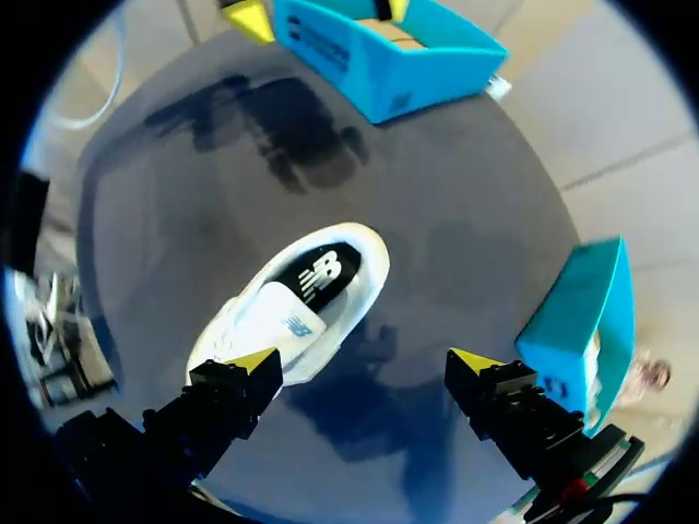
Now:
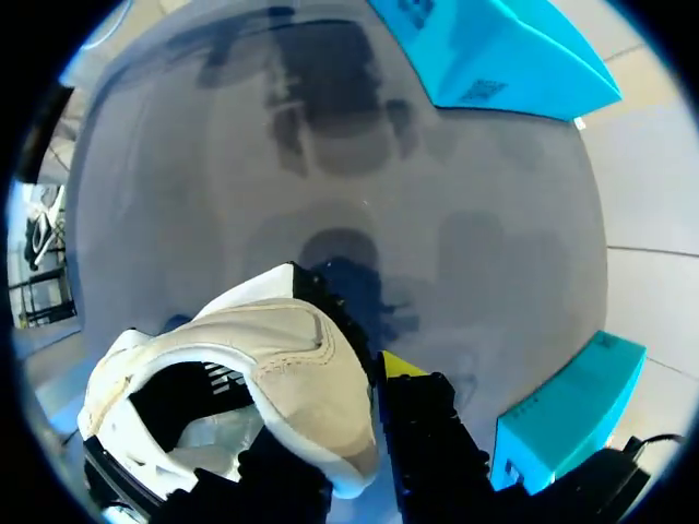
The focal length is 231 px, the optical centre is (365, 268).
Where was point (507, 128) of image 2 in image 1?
[429, 120]
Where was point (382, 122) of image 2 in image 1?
[343, 146]
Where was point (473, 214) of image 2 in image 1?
[423, 186]
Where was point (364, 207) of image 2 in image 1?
[350, 203]
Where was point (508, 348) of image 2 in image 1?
[493, 274]
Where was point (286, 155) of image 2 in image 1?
[288, 184]
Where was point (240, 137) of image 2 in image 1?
[248, 180]
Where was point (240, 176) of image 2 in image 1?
[258, 206]
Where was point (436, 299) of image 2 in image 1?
[419, 249]
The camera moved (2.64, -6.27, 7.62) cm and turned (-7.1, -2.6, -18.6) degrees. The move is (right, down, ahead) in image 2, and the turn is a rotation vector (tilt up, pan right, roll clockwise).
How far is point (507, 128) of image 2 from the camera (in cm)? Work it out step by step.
Same point in image 1: (429, 120)
Lens distortion: too large to triangulate
Depth ≈ 20.1 cm
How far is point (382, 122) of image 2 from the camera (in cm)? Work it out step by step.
Same point in image 1: (343, 146)
Lens distortion: too large to triangulate
Depth ≈ 18.5 cm
